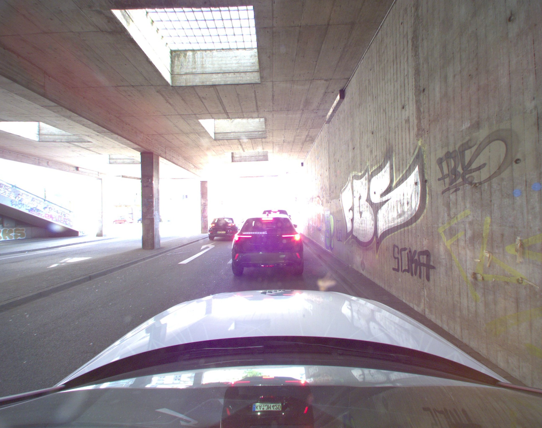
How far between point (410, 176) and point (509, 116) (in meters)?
1.30

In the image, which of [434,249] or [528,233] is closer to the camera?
[528,233]

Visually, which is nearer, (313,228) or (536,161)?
(536,161)

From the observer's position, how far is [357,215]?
4977mm

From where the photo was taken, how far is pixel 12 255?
356 inches

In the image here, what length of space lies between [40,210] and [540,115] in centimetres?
2061

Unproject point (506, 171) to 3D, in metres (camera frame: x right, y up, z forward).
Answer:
(2.04, 0.36, 1.78)

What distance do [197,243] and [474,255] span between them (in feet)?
34.4

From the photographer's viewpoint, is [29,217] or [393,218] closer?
[393,218]

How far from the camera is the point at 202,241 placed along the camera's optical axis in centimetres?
1144

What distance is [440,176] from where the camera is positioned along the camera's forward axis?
8.13 feet

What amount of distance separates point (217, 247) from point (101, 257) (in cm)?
407

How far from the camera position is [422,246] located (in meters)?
2.80

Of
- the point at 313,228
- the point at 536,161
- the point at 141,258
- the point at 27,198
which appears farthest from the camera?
the point at 27,198

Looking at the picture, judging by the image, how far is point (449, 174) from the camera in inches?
93.6

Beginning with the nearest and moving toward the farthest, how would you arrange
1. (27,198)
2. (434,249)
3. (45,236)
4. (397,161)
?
(434,249) < (397,161) < (27,198) < (45,236)

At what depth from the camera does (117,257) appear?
684 cm

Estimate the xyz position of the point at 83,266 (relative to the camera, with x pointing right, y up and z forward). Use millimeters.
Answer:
(-5368, -1497, 5685)

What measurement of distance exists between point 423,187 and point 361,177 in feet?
6.56

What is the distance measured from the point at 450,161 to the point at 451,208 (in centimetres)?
53

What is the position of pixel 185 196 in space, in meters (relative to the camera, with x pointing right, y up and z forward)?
(-22.66, 4.09, 51.73)

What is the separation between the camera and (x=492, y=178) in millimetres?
1911

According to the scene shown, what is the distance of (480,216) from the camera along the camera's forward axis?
201cm
